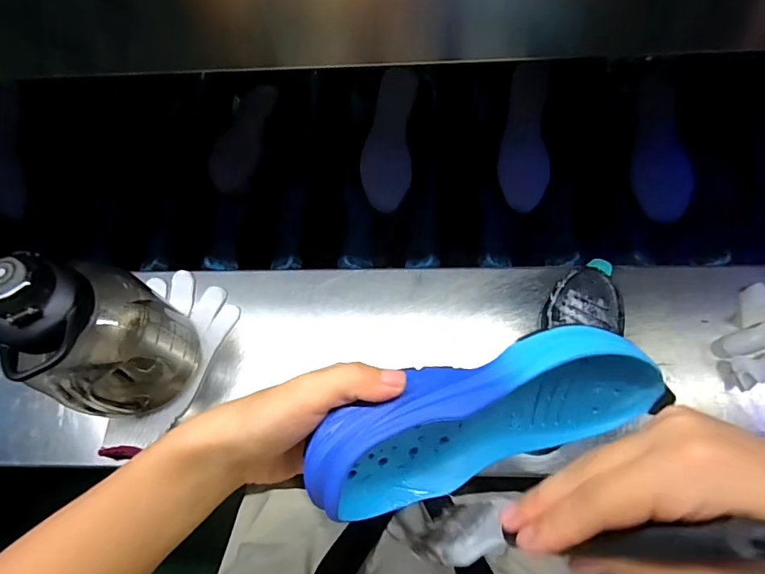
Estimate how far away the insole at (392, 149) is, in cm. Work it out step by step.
Edge pixels: (392, 68), (382, 213)
True size ≈ 20.9 cm
Apparent size = √((392 - 382)² + (213 - 68)²) = 145 px
Focal length ≈ 470 px
Distance = focal length × true size / apparent size = 470 × 20.9 / 145 = 67.7 cm
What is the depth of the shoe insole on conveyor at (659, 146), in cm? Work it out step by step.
Edge pixels: (644, 76), (677, 219)
True size ≈ 19.9 cm
Apparent size = √((677 - 644)² + (219 - 76)²) = 147 px
Distance = focal length × true size / apparent size = 470 × 19.9 / 147 = 63.6 cm
